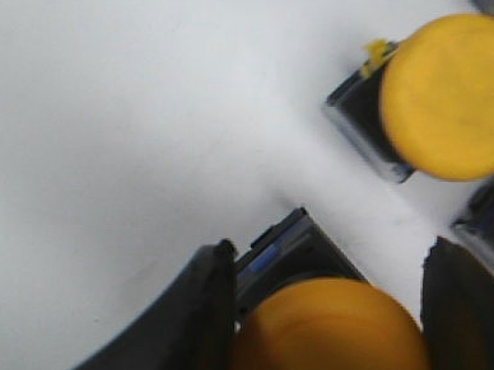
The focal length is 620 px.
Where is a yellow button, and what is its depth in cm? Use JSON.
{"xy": [461, 88], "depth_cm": 14.2}
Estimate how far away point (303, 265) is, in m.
0.16
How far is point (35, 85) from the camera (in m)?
0.20
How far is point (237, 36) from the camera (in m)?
0.21
